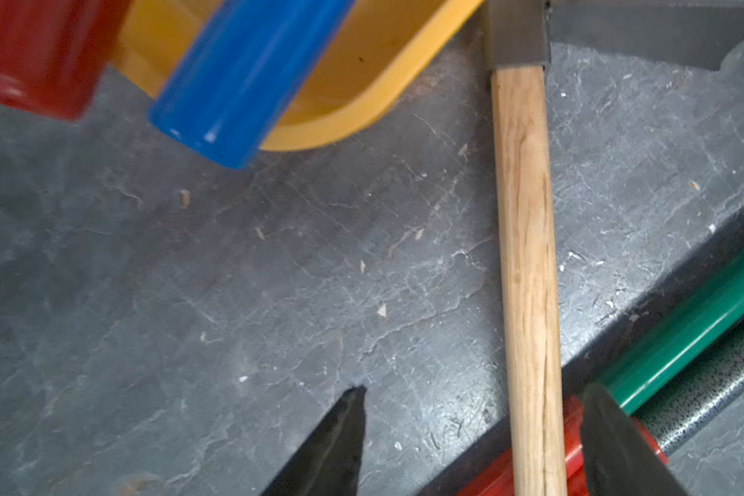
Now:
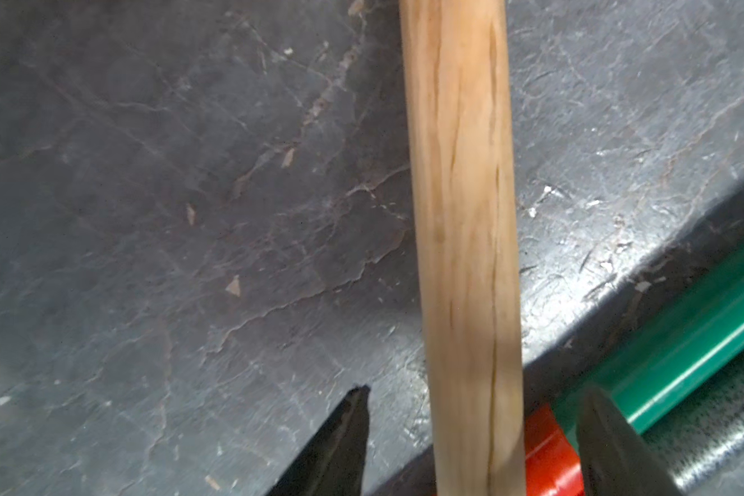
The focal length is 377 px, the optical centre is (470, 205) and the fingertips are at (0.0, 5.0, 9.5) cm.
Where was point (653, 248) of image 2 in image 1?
[639, 292]
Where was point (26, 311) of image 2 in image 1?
[265, 322]
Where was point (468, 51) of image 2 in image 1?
[533, 187]
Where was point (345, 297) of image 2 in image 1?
[447, 319]
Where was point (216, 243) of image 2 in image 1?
[375, 284]
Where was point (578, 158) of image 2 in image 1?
[589, 235]
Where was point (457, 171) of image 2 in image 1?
[527, 246]
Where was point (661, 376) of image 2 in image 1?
[644, 374]
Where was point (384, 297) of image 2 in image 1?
[470, 320]
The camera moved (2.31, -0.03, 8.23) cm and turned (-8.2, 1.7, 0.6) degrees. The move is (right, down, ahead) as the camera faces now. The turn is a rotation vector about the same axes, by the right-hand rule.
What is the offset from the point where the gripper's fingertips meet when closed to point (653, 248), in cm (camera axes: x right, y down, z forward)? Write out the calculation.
Same point in image 1: (639, 292)
Lens distortion: small
Without the rotation = (639, 292) rotated by (8.2, -1.7, -0.6) degrees = (623, 234)
Parallax in x = 623 - 653 = -30 px
Pixels from centre = 623 - 470 = 153 px
Depth = (focal length * move right - pixels from centre * move ahead) / parallax = (377 * 2.31 - 153 * 8.23) / (-30) = (870.87 - 1259.19) / (-30) = -388.32 / (-30) = 12.9 cm
Right of the camera = (x - centre x) * depth / focal length = (653 - 470) * 12.9 / 377 = 6.3 cm
Down from the camera = (y - centre y) * depth / focal length = (248 - 205) * 12.9 / 377 = 1.5 cm
From the fingertips = (right, down, depth) - fingertips = (6.3, 1.5, 12.9) - (0.0, 5.0, 9.5) = (6.3, -3.5, 3.4) cm
Would closing now pinch that exact spot? no
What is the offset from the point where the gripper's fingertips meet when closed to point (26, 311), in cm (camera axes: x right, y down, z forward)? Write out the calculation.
Same point in image 1: (265, 322)
Lens distortion: small
Without the rotation = (265, 322) rotated by (8.2, -1.7, -0.6) degrees = (258, 269)
Parallax in x = 258 - 26 = 232 px
Pixels from centre = 258 - 470 = -212 px
Depth = (focal length * move right - pixels from centre * move ahead) / parallax = (377 * 2.31 - (-212) * 8.23) / 232 = (870.87 - (-1744.76)) / 232 = 2615.63 / 232 = 11.3 cm
Right of the camera ~ -13.3 cm
Down from the camera ~ 3.0 cm
From the fingertips = (right, down, depth) - fingertips = (-13.3, 3.0, 11.3) - (0.0, 5.0, 9.5) = (-13.3, -2.0, 1.8) cm
Would closing now pinch that exact spot? no
